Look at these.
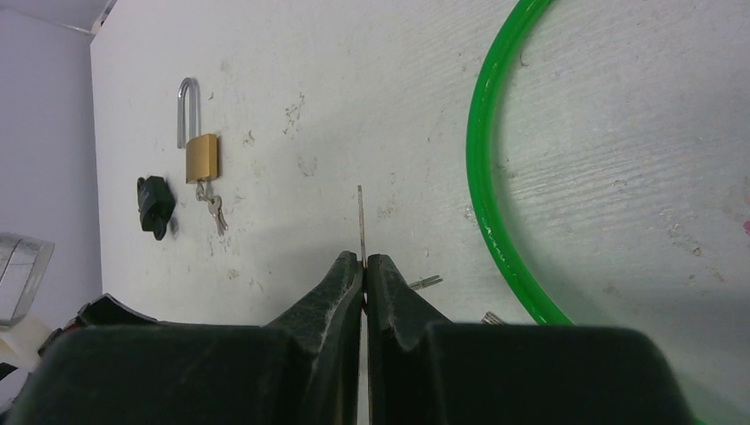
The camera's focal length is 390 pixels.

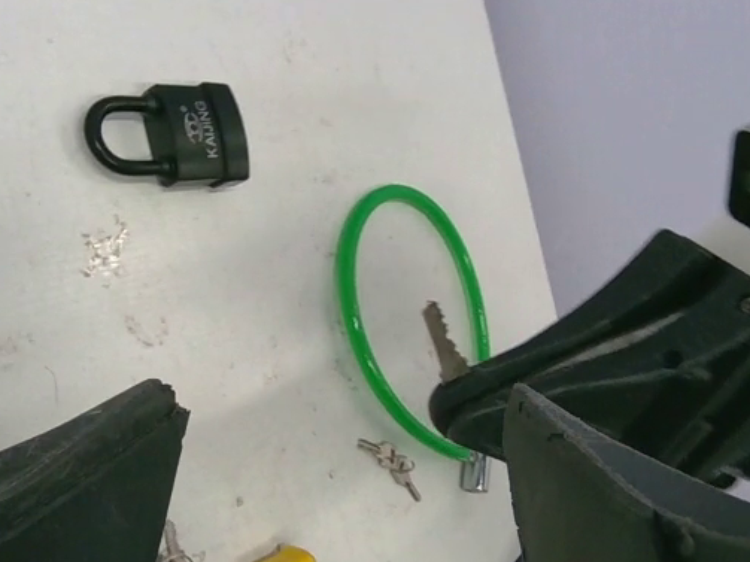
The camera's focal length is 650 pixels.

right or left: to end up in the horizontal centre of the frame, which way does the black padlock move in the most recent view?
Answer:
Right
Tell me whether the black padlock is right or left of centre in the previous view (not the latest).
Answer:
Left
